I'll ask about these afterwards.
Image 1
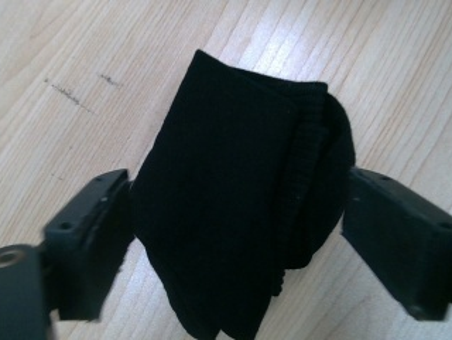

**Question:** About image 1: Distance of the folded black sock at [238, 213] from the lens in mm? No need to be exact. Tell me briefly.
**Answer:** The folded black sock at [238, 213] sits about 144 millimeters away.

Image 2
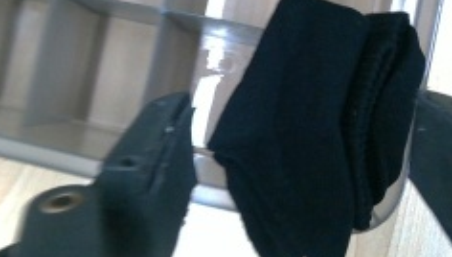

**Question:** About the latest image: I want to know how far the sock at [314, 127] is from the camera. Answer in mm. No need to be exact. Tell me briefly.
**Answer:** Around 152 millimeters.

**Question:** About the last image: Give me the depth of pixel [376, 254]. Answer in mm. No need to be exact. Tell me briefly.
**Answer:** Looks like 247 millimeters.

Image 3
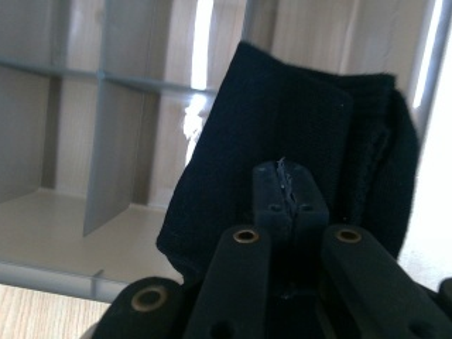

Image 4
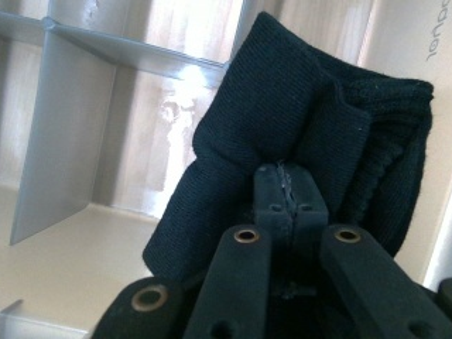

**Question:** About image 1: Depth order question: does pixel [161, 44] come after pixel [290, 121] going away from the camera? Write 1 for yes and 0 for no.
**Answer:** 1

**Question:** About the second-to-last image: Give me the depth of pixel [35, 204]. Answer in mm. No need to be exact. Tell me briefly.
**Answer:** Looks like 175 millimeters.

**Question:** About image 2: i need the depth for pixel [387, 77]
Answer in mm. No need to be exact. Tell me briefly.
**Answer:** Around 151 millimeters.

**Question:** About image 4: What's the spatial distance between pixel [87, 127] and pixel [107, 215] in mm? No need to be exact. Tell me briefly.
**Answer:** My estimate is 43 millimeters.

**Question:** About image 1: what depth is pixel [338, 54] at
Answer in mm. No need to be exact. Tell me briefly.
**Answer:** Roughly 158 millimeters.

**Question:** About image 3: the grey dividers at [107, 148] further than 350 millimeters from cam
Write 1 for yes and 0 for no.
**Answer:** 0

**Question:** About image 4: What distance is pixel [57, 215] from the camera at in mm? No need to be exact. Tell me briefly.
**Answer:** Around 129 millimeters.

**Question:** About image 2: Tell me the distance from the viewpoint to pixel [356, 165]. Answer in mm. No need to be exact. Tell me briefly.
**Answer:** Around 148 millimeters.

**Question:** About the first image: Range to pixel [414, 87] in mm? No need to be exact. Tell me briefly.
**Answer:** 151 millimeters or so.

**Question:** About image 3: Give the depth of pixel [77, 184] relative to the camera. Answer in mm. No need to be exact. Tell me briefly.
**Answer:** Maybe 196 millimeters.

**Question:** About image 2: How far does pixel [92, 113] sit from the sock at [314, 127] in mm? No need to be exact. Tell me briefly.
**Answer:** About 163 millimeters apart.

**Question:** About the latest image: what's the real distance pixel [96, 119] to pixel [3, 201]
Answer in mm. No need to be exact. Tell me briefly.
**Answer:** 54 millimeters or so.

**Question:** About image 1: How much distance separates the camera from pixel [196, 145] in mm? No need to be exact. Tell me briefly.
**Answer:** Approximately 158 millimeters.

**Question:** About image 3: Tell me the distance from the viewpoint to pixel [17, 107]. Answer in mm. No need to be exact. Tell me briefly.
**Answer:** 170 millimeters.

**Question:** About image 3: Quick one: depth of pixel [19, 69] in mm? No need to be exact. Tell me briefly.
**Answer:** Around 165 millimeters.

